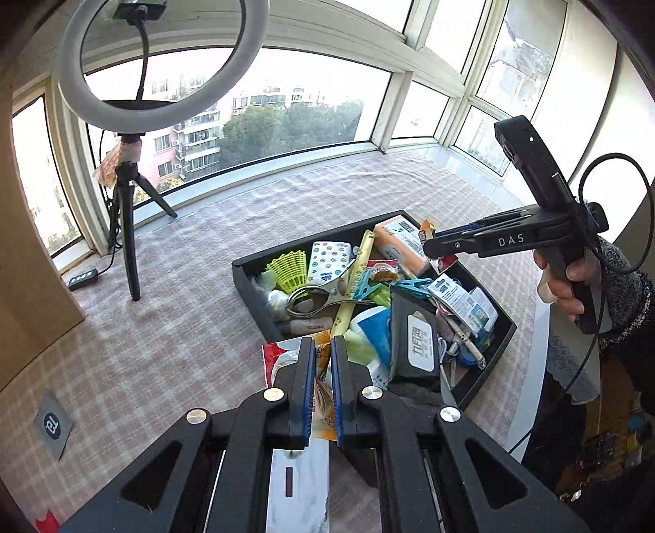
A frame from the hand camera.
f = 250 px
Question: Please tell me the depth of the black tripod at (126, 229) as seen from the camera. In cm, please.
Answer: About 25.0 centimetres

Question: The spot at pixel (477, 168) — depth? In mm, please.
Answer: About 1118 millimetres

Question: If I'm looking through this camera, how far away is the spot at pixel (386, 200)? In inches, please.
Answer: About 22.8 inches

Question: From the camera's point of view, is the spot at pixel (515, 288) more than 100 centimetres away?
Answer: No

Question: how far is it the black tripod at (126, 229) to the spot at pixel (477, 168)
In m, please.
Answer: About 1.514 metres

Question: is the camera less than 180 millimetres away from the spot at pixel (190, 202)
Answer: No

